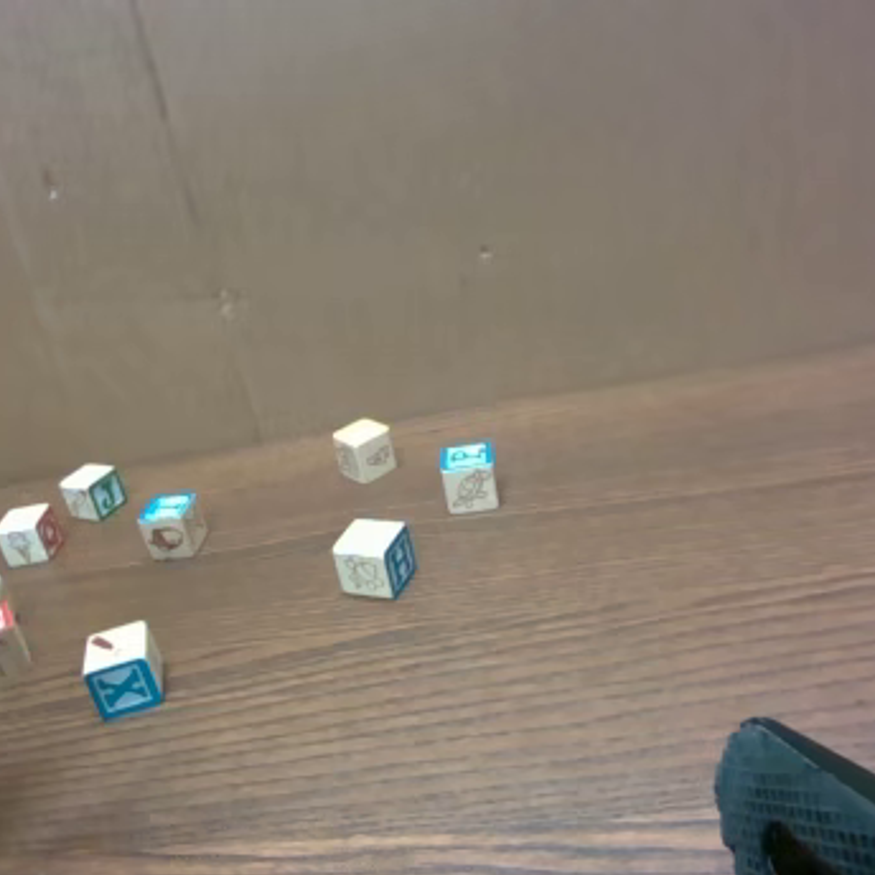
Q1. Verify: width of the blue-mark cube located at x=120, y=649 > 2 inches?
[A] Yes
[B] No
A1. [B]

